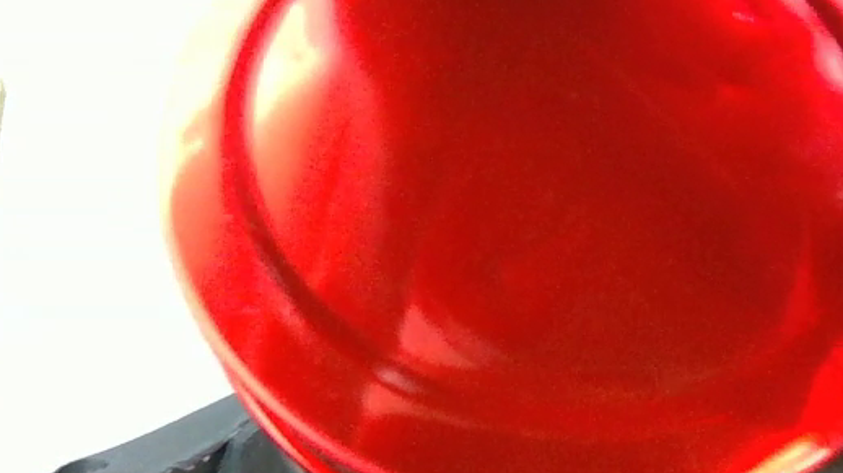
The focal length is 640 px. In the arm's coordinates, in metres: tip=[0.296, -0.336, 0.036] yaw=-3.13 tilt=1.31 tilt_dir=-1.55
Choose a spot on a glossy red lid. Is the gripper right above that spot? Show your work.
Glossy red lid: at (557, 221)
Spot straight below the gripper: (510, 349)
Offset right in the image: about 0.006 m
Offset up in the image: about -0.021 m, after correcting for the viewing angle (in raw pixels, the point is above the landing spot)
Image right, in the arm's axes = (cos(yaw), sin(yaw)) = (cos(-3.13), sin(-3.13)) = (-1.000, -0.012)
Image up, in the arm's axes = (-sin(yaw), cos(yaw)) = (0.012, -1.000)
Move = offset right * image right + offset up * image up = 0.006 * (-1.000, -0.012) + (-0.021) * (0.012, -1.000) = (-0.006, 0.021) m
New position = tip + move = (0.296, -0.336) + (-0.006, 0.021) = (0.290, -0.315) m
Distance to move = sqrt((-0.006)^2 + 0.021^2) = 0.022 m
Lined up (within 0.02 m)? 0.022 >= 0.02, so no
